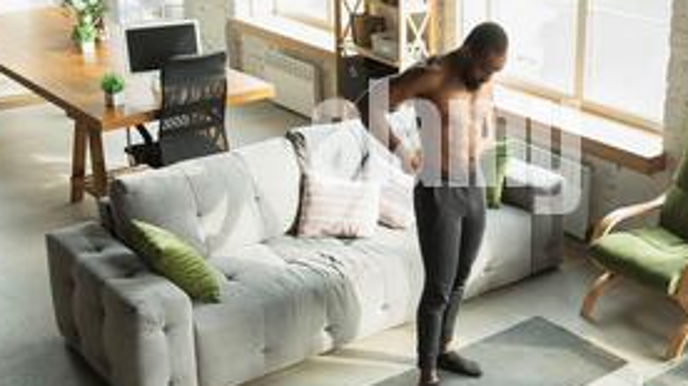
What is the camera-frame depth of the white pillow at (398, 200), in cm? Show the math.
Edges: (396, 171), (396, 229)
True span across the line of sight ~ 30.7 cm
Span in the image = 229 - 171 = 58 px
Focal length ~ 1060 px
Depth = focal length * true span / span in the image = 1060 * 30.7 / 58 = 561.1 cm
